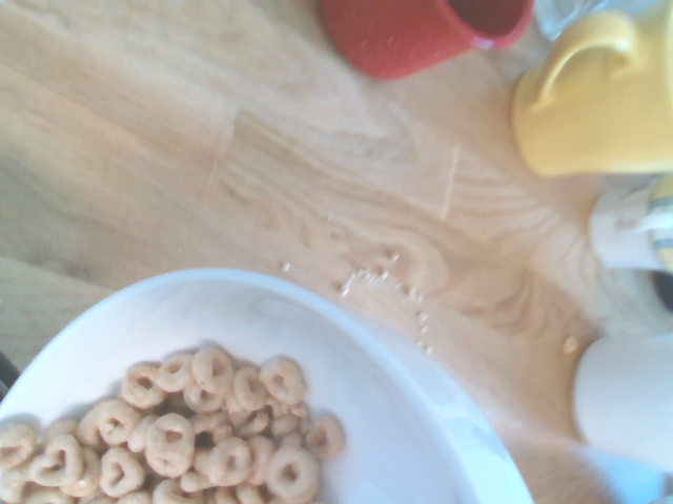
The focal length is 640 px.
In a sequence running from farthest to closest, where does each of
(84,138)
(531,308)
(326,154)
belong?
1. (531,308)
2. (326,154)
3. (84,138)

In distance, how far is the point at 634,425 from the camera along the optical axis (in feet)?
1.301

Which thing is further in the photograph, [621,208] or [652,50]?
[621,208]

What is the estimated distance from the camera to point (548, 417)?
43.3cm

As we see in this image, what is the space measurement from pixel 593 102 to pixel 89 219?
281 mm

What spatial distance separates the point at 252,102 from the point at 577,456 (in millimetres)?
334

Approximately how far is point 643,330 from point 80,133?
44.9 cm

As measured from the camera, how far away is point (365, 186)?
0.341m

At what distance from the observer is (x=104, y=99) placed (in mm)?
257

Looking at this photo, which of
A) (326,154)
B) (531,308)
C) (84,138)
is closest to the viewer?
(84,138)

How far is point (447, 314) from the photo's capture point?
378 millimetres

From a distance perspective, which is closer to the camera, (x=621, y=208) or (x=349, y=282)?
(x=349, y=282)

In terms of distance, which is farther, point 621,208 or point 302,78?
point 621,208

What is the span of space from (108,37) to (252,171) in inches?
3.22

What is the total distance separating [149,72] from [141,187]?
0.049 meters

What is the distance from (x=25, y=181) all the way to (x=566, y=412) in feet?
1.213

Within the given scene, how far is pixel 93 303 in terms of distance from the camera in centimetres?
24.9

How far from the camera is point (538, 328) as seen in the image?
431 mm

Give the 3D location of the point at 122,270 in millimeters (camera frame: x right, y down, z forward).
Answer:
(-87, 9, 257)

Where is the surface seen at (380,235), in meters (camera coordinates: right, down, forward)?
(0.023, -0.007, 0.347)

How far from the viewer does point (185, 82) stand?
280 mm

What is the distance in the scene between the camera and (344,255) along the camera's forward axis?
330 mm

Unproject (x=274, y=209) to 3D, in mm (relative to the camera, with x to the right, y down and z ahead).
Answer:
(-30, -18, 304)
